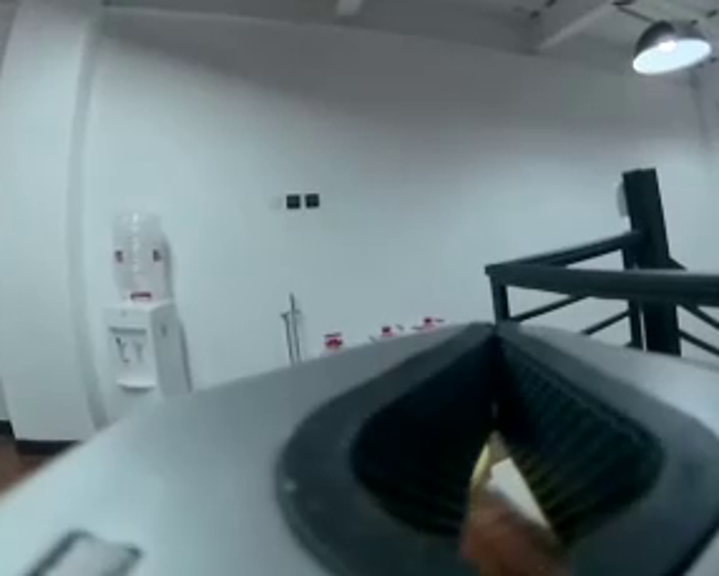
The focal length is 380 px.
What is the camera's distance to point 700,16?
198.4 cm

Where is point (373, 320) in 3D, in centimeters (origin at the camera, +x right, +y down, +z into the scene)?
(8.5, 21.0, 255.8)

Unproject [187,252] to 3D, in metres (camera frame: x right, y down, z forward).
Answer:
(-0.974, -0.156, 2.213)

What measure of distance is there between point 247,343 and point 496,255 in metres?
1.786

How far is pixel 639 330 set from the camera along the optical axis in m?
1.625

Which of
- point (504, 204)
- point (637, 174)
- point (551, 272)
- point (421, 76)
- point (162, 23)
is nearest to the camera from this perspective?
point (551, 272)

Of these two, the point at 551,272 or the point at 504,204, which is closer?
the point at 551,272

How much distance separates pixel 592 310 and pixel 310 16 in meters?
3.162

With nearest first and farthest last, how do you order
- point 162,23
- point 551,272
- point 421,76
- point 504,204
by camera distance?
point 551,272, point 162,23, point 421,76, point 504,204

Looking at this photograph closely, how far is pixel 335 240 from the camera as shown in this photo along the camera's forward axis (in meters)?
2.430

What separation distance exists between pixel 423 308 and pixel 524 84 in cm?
203.4

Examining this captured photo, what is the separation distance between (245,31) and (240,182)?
0.950 metres

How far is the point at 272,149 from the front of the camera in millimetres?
2245

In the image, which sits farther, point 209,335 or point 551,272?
point 209,335

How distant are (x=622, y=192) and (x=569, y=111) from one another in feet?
5.459

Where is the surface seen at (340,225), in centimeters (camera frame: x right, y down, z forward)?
(-12.5, -38.5, 242.4)

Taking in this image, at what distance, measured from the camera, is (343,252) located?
2.454 m

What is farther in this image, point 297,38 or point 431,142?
point 431,142

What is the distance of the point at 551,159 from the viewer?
2.812m

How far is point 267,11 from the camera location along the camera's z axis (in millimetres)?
2006

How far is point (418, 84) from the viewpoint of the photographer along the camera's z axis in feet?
7.878

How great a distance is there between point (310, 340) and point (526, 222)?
182.0 centimetres

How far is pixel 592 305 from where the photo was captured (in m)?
2.883
